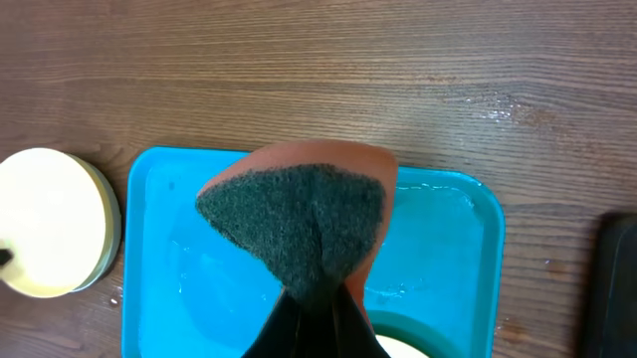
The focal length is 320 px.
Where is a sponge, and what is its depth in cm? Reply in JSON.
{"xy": [297, 213], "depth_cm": 8.2}
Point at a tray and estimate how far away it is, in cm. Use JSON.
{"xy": [202, 291], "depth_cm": 38.3}
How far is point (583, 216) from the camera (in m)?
0.265
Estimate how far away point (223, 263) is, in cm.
37.2
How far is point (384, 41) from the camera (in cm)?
31.1
